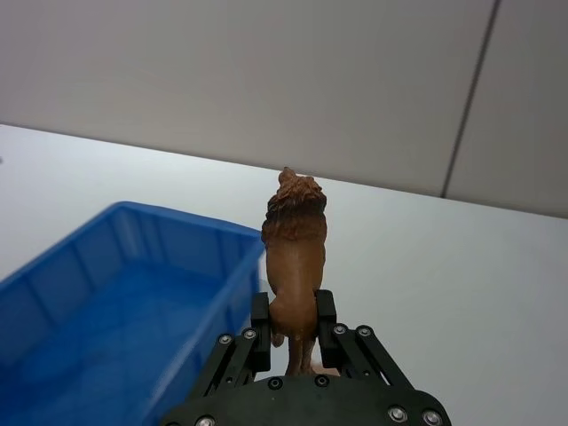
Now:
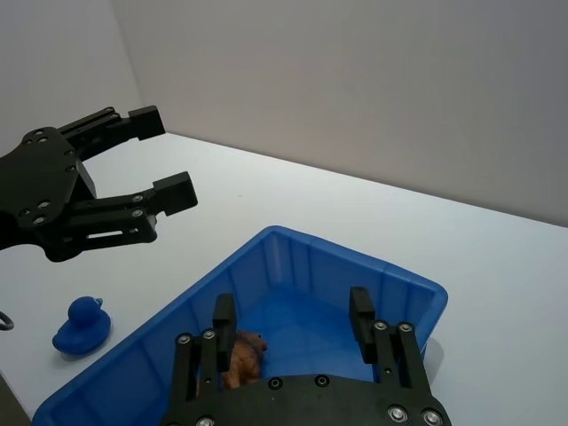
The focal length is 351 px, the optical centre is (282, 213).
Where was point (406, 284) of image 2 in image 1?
[237, 236]
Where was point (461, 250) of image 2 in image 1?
hidden
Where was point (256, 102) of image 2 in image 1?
[110, 91]
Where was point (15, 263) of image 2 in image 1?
out of view
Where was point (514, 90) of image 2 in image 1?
[327, 75]
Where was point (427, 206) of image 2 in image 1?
[275, 179]
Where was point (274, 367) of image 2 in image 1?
[127, 330]
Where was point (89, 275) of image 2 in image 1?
out of view
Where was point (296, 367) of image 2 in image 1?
[149, 326]
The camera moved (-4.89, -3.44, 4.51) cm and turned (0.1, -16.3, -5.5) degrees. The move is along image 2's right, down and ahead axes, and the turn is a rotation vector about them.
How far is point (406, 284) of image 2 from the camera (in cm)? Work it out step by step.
Match in image 1: (237, 236)
Lens distortion: small
With the camera's turn undone = (237, 236) rotated by (-0.1, 16.3, 5.5) degrees = (335, 237)
Shift in x = 335 - 406 = -71 px
Pixels from centre = 335 - 282 = 53 px
Depth = (focal length * move right - pixels from centre * move ahead) / shift = (351 * (-4.89) - 53 * 4.51) / (-71) = (-1716.39 - 239.03) / (-71) = -1955.42 / (-71) = 27.5 cm
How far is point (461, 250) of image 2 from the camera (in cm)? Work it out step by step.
Match in image 1: hidden, so can't triangulate
Depth by eye ≈ 39.1 cm
